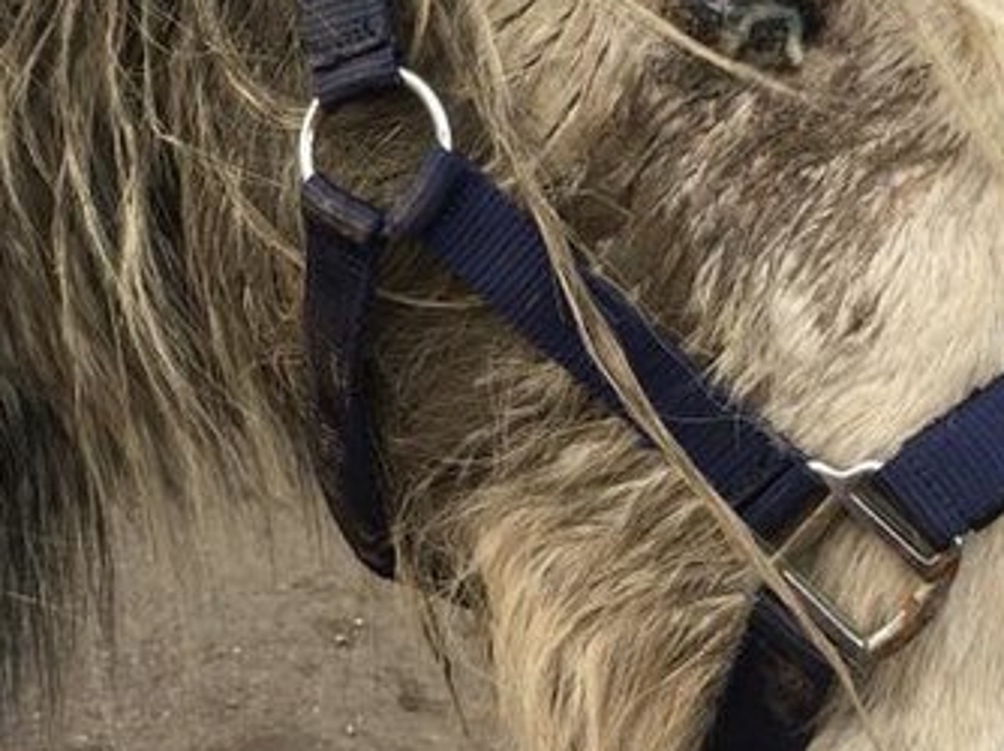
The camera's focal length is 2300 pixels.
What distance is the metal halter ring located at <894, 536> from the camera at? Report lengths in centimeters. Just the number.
57.4

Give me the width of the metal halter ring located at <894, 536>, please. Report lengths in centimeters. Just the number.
4.3

